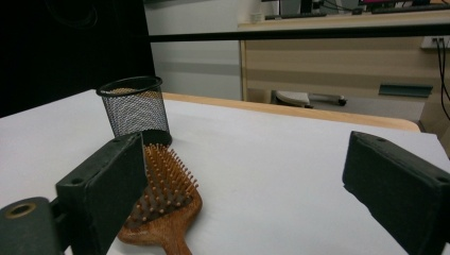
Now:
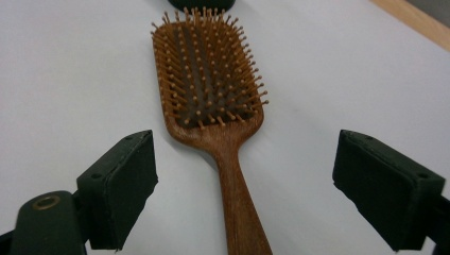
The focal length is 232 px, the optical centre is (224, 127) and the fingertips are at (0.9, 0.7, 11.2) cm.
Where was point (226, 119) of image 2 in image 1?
[167, 210]
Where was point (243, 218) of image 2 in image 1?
out of view
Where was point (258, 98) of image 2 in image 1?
[192, 186]
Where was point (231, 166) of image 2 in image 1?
[176, 244]
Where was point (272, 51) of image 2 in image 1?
[205, 161]
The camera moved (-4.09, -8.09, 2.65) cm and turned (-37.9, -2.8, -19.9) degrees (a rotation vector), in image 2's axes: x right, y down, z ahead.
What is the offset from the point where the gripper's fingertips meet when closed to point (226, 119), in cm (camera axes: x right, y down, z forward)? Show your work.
Match in image 1: (167, 210)
Lens distortion: small
Without the rotation = (167, 210) rotated by (37.9, 2.8, 19.9) degrees = (181, 31)
Parallax in y = 31 - 119 = -88 px
Pixels from centre = 31 - 127 = -96 px
Depth = (focal length * move down - pixels from centre * move ahead) / parallax = (232 * (-8.09) - (-96) * 2.65) / (-88) = (-1876.88 - (-254.4)) / (-88) = -1622.48 / (-88) = 18.4 cm
Right of the camera = (x - centre x) * depth / focal length = (226 - 224) * 18.4 / 232 = 0.2 cm
Down from the camera = (y - centre y) * depth / focal length = (119 - 127) * 18.4 / 232 = -0.6 cm
From the fingertips = (right, down, depth) - fingertips = (0.2, -0.6, 18.4) - (0.9, 0.7, 11.2) = (-0.7, -1.3, 7.2) cm
Between the fingers? no
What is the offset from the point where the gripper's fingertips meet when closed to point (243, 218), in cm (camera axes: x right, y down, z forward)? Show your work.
Match in image 1: out of view, so can't triangulate
Estimated depth: about 15.5 cm
Right of the camera = (x - centre x) * depth / focal length = (243 - 224) * 15.5 / 232 = 1.3 cm
Down from the camera = (y - centre y) * depth / focal length = (218 - 127) * 15.5 / 232 = 6.1 cm
From the fingertips = (right, down, depth) - fingertips = (1.3, 6.1, 15.5) - (0.9, 0.7, 11.2) = (0.4, 5.4, 4.3) cm
Between the fingers? no
